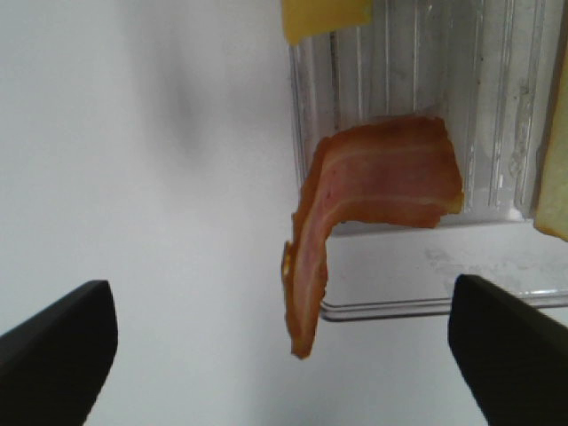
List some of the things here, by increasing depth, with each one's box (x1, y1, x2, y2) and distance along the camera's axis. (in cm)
- clear plastic tray: [290, 0, 568, 320], 17.5 cm
- bread slice: [534, 51, 568, 241], 18.4 cm
- bacon slice: [281, 117, 463, 359], 18.7 cm

